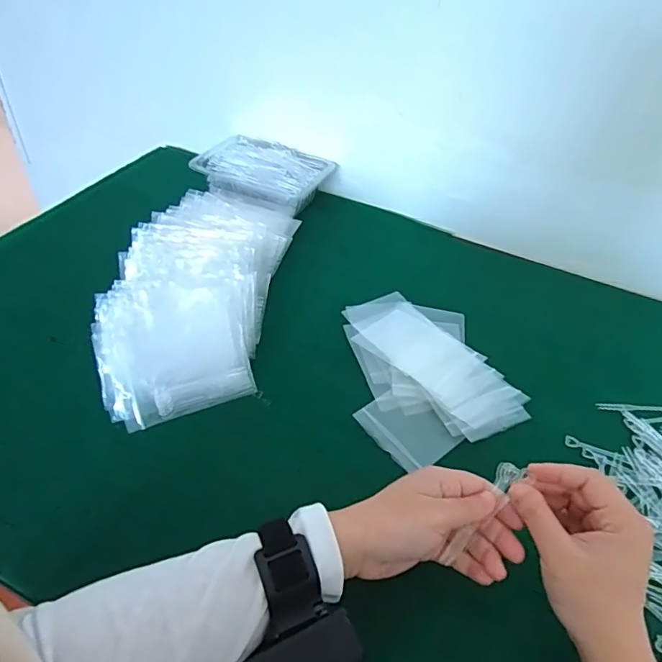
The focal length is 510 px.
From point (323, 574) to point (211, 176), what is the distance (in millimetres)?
546

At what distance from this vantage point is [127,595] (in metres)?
0.306

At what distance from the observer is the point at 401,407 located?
493 mm

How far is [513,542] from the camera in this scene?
353mm

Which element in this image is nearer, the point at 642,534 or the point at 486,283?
the point at 642,534

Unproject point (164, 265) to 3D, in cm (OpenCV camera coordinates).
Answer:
(-16.8, -6.6, 51.2)

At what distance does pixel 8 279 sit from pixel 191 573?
0.482m

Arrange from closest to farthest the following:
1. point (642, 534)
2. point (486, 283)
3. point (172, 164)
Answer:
1. point (642, 534)
2. point (486, 283)
3. point (172, 164)

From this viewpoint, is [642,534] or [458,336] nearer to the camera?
[642,534]

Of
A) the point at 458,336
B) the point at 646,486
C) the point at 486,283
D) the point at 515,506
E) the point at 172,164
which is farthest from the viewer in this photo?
the point at 172,164

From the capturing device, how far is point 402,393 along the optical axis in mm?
499

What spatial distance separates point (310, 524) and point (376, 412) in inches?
6.40

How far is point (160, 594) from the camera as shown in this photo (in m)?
0.306

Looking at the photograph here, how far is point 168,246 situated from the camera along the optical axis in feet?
1.757

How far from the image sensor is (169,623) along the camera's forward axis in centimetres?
29.2

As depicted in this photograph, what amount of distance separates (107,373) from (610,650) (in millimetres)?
424

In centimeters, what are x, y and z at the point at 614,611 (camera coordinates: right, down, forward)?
(17.1, 17.0, 30.7)

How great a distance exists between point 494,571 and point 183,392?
297 millimetres

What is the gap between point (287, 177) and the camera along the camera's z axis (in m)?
0.689

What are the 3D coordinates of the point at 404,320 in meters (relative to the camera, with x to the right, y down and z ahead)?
(0.083, -0.012, 0.576)

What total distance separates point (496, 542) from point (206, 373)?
0.935ft

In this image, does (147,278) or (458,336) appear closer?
(147,278)

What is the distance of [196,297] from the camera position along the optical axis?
482 millimetres
